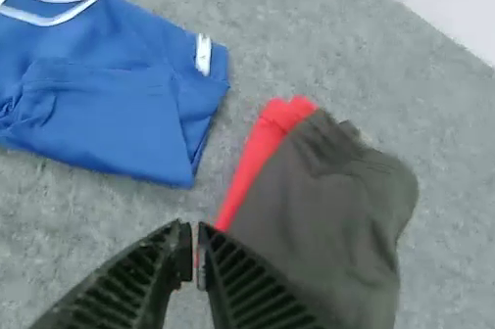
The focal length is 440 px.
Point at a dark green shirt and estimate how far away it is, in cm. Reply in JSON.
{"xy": [323, 224], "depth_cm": 36.9}
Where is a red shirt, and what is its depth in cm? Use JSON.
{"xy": [255, 160], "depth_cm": 37.3}
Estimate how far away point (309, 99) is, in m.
0.445
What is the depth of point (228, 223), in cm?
34.9
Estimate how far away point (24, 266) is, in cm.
29.3
